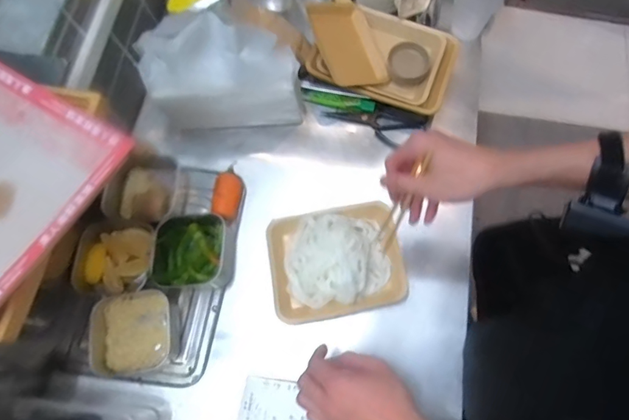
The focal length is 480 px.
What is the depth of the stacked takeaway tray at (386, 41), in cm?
86.6
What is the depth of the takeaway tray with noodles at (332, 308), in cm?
74.8
